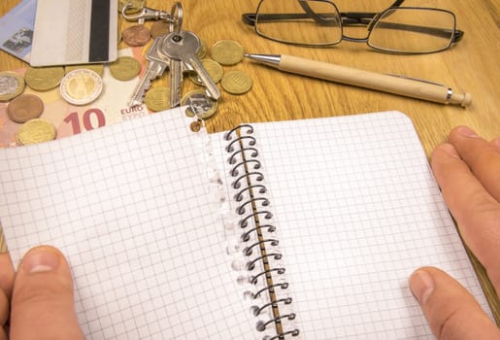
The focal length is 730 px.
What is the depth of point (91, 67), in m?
0.467
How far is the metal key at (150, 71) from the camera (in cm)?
47.0
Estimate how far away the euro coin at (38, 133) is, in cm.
44.2
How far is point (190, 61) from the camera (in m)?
0.473
